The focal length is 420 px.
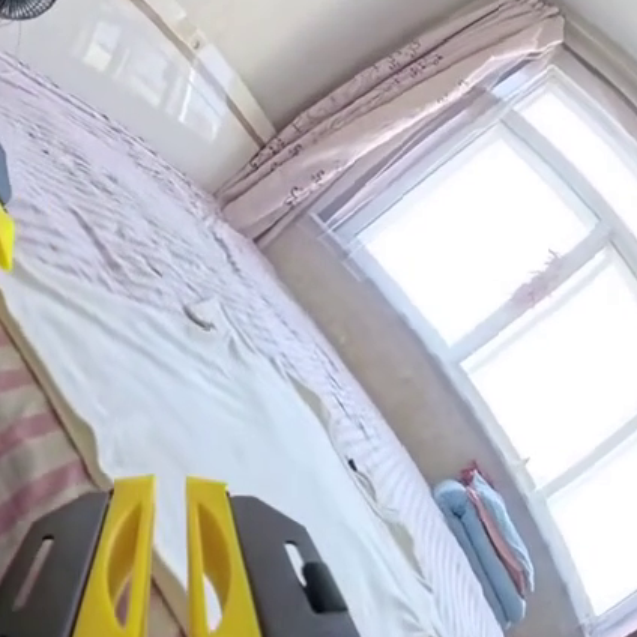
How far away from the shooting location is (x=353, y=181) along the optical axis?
110.26 inches

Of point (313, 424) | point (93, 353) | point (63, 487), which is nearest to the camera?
point (63, 487)

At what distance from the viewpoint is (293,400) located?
0.80 m

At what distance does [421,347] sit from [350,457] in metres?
1.74

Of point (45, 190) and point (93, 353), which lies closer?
point (93, 353)

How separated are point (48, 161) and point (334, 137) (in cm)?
209.9

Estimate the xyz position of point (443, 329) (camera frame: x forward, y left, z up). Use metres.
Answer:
(2.755, -0.788, -0.035)

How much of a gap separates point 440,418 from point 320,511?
2066 millimetres

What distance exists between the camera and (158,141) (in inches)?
82.80

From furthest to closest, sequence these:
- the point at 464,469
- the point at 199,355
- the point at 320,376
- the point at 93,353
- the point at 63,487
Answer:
the point at 464,469 > the point at 320,376 > the point at 199,355 > the point at 93,353 > the point at 63,487

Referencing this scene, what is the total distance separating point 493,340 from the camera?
2724mm

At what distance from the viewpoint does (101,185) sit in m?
0.85

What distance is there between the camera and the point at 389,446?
1635 millimetres

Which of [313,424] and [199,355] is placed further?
[313,424]

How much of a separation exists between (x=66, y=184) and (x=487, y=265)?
2584mm

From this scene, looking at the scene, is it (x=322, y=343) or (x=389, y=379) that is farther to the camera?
(x=389, y=379)

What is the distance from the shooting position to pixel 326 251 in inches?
107.26

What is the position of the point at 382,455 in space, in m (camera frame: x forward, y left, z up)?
(1.345, -0.219, -0.422)

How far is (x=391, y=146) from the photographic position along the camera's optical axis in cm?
272.6

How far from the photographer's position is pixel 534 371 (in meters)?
2.64

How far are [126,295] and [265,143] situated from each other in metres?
2.43

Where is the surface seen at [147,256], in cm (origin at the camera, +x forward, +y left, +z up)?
(72.1, 28.6, 12.2)

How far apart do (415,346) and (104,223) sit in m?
2.09
